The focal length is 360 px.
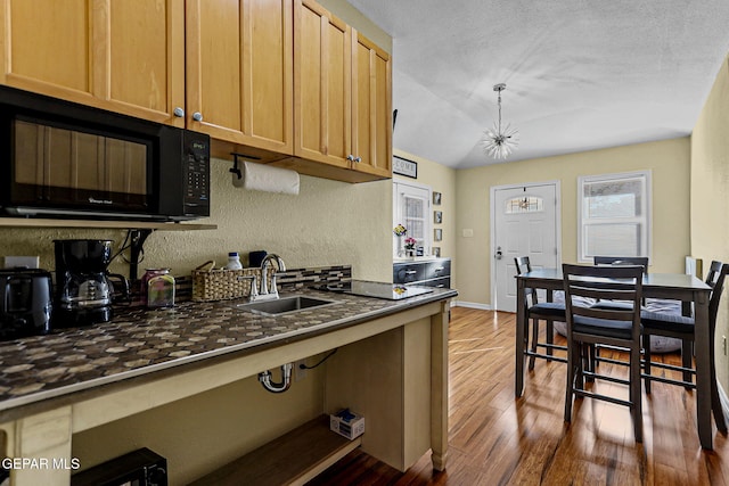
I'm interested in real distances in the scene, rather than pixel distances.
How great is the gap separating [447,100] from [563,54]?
123cm

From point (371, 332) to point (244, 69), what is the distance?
3.77ft

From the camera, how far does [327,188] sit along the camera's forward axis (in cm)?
221

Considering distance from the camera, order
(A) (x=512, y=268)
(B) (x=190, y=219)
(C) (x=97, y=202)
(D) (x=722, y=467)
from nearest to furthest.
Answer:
(C) (x=97, y=202) < (B) (x=190, y=219) < (D) (x=722, y=467) < (A) (x=512, y=268)

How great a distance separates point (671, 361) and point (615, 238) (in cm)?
192

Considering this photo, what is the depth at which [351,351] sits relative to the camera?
6.09 ft

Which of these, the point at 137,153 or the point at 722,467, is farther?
the point at 722,467

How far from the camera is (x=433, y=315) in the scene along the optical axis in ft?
5.91

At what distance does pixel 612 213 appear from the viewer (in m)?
4.73

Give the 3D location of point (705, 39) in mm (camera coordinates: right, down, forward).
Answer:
(2267, -1355, 2410)

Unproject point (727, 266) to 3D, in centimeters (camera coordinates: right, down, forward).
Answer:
(195, 13, 195)

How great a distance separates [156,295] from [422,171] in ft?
14.3

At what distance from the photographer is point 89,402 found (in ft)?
2.33

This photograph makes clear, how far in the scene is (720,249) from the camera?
2.59 metres

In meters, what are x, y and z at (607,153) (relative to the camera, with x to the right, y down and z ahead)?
(3.18, -1.18, 4.75)

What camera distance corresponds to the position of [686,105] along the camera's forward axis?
11.4 feet

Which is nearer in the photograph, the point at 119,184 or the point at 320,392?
the point at 119,184

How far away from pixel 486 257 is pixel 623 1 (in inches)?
156

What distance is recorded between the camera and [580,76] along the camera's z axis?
10.3 feet

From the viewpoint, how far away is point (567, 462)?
1811mm

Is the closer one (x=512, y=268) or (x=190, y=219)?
(x=190, y=219)

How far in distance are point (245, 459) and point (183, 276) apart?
85 cm

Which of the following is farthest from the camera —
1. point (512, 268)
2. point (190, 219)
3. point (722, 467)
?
point (512, 268)
